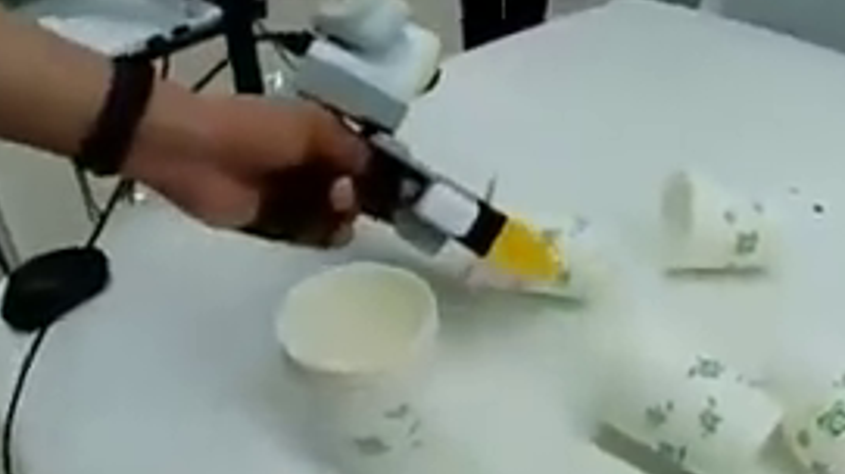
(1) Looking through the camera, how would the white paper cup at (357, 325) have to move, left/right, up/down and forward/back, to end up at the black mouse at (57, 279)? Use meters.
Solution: Left 0.273m, then up 0.018m, then forward 0.144m
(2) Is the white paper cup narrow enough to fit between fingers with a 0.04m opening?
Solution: No
